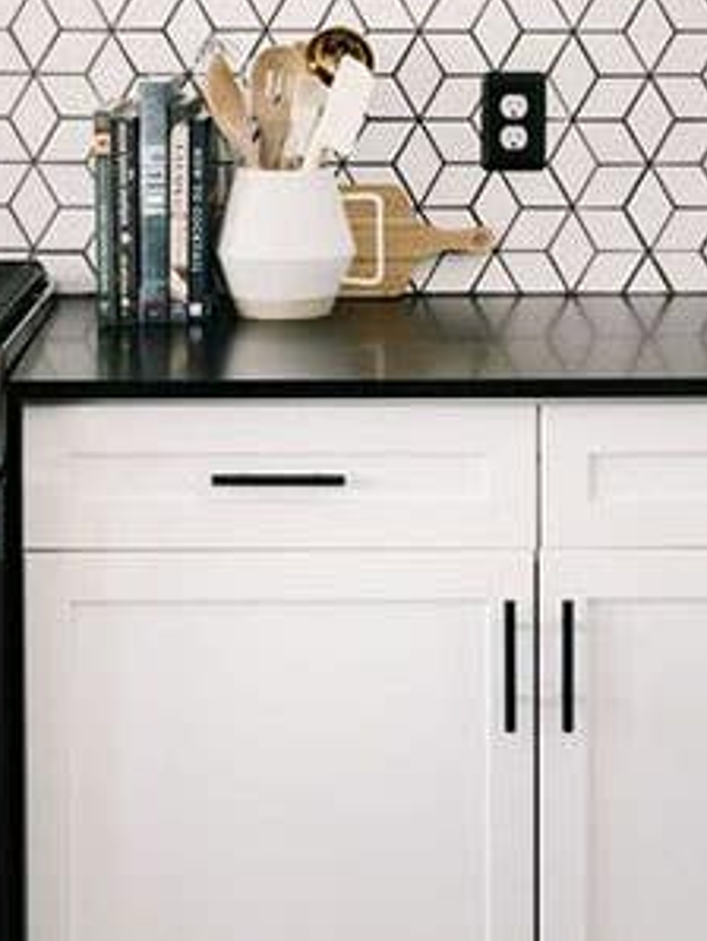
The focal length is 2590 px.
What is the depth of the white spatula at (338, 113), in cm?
318.4
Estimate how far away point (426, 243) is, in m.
3.316
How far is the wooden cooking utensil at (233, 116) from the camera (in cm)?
316.0
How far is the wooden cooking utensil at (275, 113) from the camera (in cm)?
321.9
